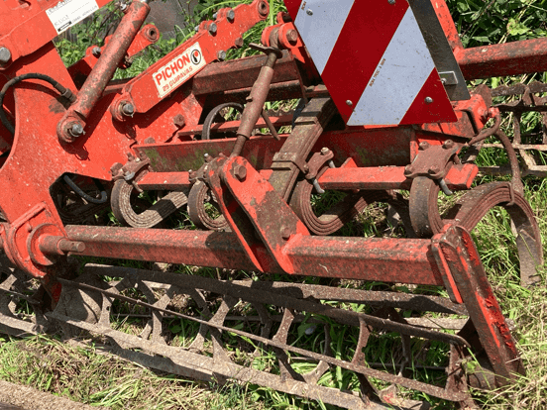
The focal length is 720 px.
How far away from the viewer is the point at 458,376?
7.72ft

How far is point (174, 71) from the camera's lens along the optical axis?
133 inches

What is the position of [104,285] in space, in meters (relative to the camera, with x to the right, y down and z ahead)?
(-0.85, 0.40, 3.59)

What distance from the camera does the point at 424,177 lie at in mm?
2373

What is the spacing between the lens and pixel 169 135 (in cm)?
354

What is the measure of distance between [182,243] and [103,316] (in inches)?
42.9

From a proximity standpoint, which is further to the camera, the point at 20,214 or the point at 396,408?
the point at 20,214

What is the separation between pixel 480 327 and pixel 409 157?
2.46ft

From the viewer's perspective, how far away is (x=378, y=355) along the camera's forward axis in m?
2.81

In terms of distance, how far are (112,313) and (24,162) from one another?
40.3 inches

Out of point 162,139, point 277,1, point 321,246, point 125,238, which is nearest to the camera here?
point 321,246

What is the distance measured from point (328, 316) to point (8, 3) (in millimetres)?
1844

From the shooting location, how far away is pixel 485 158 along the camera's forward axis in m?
3.51

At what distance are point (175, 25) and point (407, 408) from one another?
419 cm

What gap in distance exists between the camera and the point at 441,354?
8.64ft

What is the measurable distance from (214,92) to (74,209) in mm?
1056

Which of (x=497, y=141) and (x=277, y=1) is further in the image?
(x=277, y=1)

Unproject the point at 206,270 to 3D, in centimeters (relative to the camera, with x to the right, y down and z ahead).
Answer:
(-34, 33, 366)

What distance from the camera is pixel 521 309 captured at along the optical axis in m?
2.69

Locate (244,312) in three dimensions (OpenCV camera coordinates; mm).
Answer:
(-136, 485, 3297)

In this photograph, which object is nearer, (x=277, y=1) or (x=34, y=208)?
(x=34, y=208)

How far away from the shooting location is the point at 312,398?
105 inches

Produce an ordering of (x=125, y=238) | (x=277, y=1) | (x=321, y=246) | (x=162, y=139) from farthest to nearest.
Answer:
(x=277, y=1), (x=162, y=139), (x=125, y=238), (x=321, y=246)
